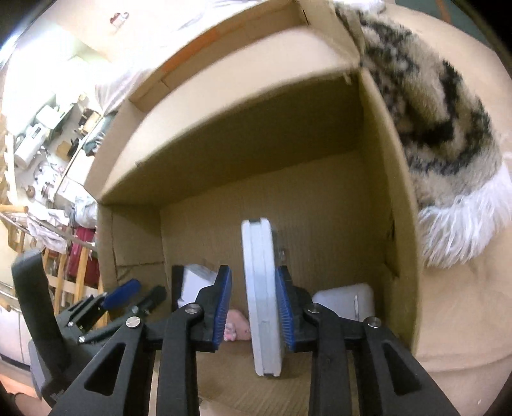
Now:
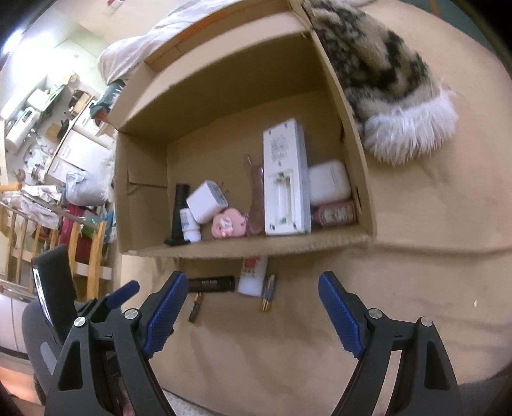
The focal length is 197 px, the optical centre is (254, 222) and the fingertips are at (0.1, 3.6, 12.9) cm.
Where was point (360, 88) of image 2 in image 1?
[406, 148]
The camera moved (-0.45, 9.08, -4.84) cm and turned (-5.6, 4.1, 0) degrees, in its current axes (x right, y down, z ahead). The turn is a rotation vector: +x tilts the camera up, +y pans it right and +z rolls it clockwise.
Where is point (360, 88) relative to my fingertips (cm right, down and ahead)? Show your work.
Same point in image 1: (406, 148)
Lens distortion: too large to triangulate
Depth ≈ 18.7 cm
Right of the camera ≈ 13.9 cm
Down from the camera ≈ -17.5 cm
From the fingertips = (right, down, depth) - fingertips = (13.9, -17.5, 18.7) - (0.1, 3.6, 12.9) = (13.8, -21.1, 5.8) cm
Would the fingertips close on that exact spot? no
